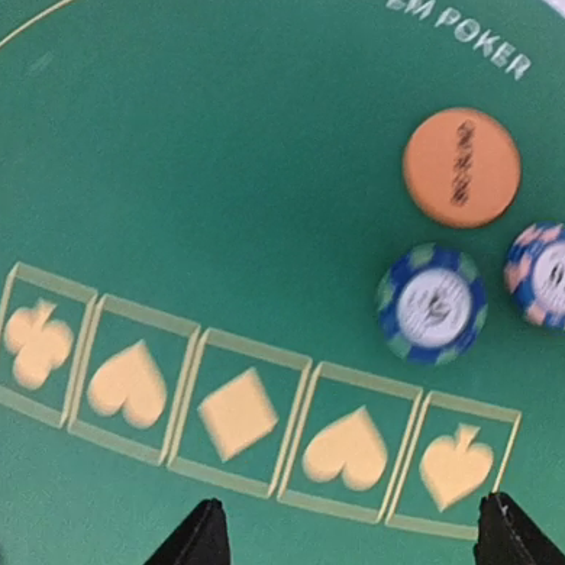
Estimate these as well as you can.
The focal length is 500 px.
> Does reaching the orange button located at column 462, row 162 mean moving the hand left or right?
right
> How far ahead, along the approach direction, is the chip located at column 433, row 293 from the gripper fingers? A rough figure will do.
0.10 meters
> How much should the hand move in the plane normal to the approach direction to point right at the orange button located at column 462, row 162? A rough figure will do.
right by 0.05 meters and up by 0.04 meters
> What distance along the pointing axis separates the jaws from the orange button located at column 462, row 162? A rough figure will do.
0.14 meters
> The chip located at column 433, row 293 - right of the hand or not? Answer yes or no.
yes
